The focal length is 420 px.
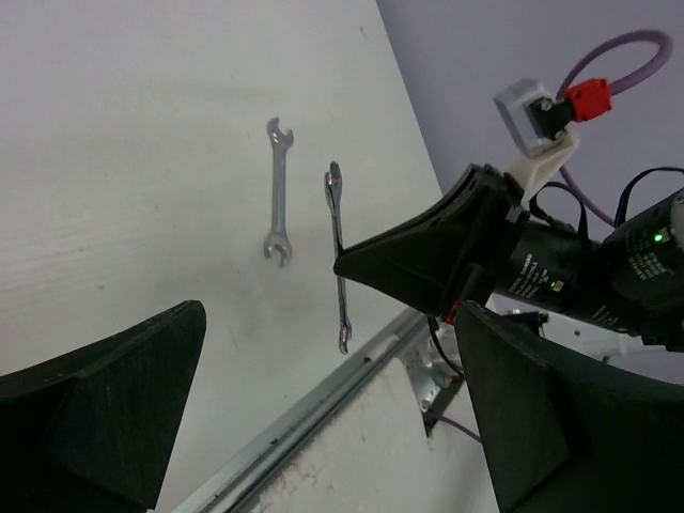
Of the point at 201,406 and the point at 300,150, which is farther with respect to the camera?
the point at 300,150

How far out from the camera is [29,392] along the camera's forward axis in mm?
69

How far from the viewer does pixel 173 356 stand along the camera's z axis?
0.404 ft

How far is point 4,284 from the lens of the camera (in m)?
0.242

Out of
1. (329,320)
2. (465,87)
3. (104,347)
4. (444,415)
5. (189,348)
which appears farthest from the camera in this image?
(465,87)

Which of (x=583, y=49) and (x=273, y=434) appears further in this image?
(x=583, y=49)

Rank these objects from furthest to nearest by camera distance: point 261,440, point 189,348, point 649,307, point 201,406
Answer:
point 261,440 → point 201,406 → point 649,307 → point 189,348

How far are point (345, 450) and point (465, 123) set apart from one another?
629 millimetres

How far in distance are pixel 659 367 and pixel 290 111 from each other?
0.662 m

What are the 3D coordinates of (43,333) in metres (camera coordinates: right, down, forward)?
(-0.183, 0.044, 0.250)

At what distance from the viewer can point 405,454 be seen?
1.660 feet

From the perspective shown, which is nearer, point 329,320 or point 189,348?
point 189,348

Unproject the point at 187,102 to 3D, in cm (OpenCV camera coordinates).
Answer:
(-14.2, -14.5, 37.6)

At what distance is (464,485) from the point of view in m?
0.605

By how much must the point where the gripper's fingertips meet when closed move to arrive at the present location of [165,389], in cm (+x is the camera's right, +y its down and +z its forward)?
(-4.5, 2.0, -3.2)

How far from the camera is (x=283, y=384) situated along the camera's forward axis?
0.389 m

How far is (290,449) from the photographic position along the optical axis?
0.378 meters

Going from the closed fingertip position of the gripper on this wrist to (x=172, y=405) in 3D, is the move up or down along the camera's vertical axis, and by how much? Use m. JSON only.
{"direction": "down", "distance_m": 0.026}

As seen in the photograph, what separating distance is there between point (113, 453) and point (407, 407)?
0.477m

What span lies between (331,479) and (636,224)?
33.6 centimetres

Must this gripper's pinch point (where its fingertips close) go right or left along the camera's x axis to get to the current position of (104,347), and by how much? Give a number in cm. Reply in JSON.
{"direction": "left", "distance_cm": 5.1}

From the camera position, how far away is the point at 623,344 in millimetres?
459

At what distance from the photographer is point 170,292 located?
321 mm

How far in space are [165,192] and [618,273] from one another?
327mm

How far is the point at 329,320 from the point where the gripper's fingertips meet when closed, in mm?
317

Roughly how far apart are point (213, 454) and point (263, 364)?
85 mm

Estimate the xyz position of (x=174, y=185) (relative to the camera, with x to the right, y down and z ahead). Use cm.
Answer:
(-14.1, -6.4, 34.6)
